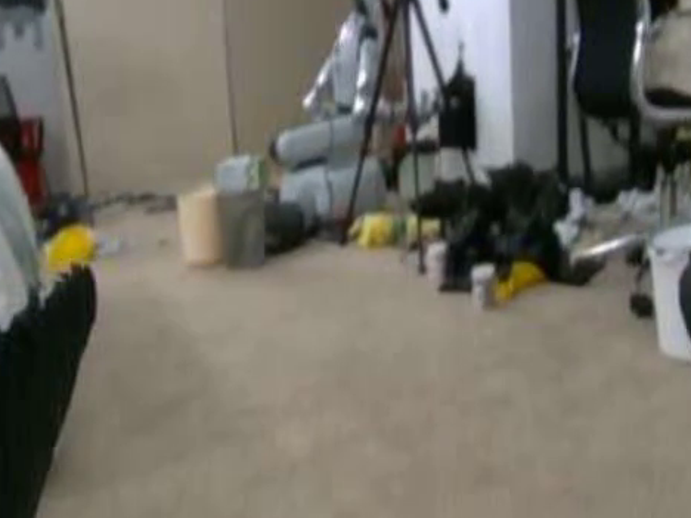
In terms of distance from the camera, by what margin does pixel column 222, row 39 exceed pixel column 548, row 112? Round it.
174 cm.
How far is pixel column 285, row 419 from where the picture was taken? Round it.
172 cm.
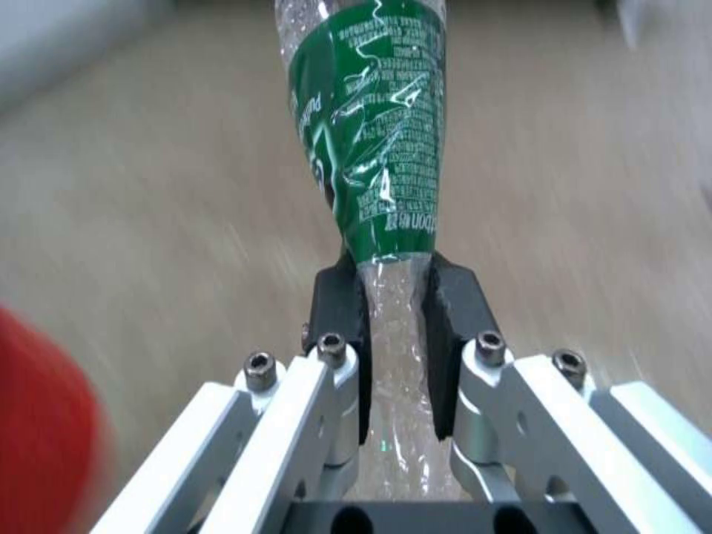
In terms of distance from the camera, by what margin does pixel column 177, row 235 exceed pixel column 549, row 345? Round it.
22 cm.
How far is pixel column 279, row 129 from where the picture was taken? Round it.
89 cm.
